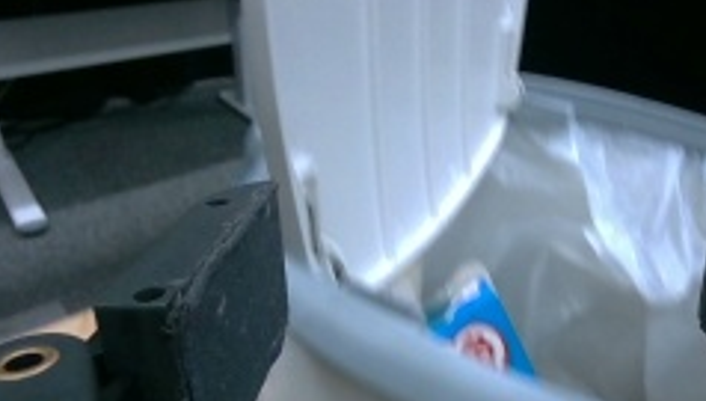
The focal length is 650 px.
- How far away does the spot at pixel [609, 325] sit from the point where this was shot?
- ~29.1 cm.
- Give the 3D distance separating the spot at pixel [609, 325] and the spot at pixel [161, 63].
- ~230.8 cm.
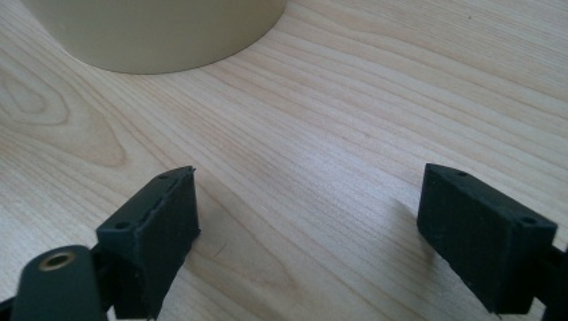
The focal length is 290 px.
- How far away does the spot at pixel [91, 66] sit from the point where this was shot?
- ~14.0 cm.
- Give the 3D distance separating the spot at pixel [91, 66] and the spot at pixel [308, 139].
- ~11.2 cm.
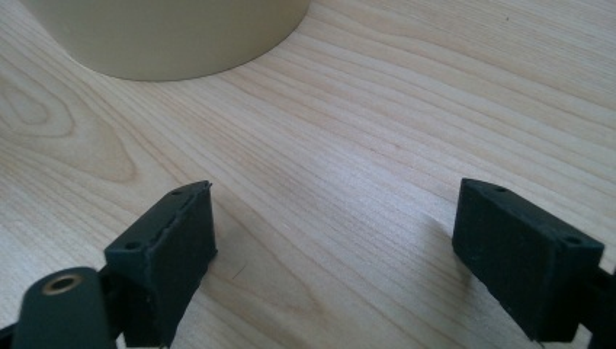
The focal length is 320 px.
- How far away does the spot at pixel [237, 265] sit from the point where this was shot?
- ~9.9 cm.
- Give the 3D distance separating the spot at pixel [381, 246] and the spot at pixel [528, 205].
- ~4.5 cm.
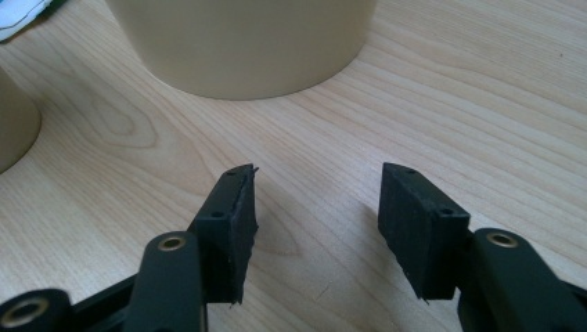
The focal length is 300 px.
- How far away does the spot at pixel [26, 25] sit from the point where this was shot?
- ~17.2 cm.
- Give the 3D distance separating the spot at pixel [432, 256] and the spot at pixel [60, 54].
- ~19.7 cm.
